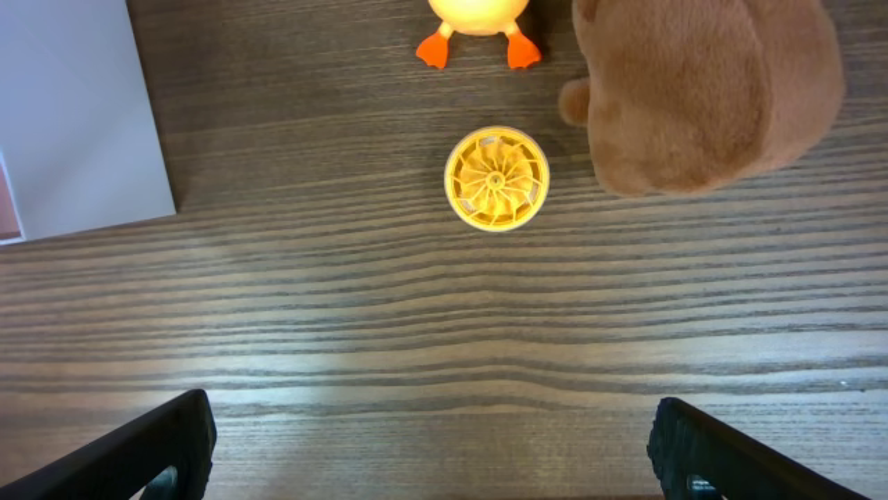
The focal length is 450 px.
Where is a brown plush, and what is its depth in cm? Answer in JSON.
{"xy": [704, 102], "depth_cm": 15.6}
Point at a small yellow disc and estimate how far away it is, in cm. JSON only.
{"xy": [497, 164], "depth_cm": 21.9}
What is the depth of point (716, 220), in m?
0.23
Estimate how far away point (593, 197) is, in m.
0.24
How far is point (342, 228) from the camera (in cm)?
26.1
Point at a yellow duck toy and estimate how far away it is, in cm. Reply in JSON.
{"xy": [476, 20], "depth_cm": 19.9}
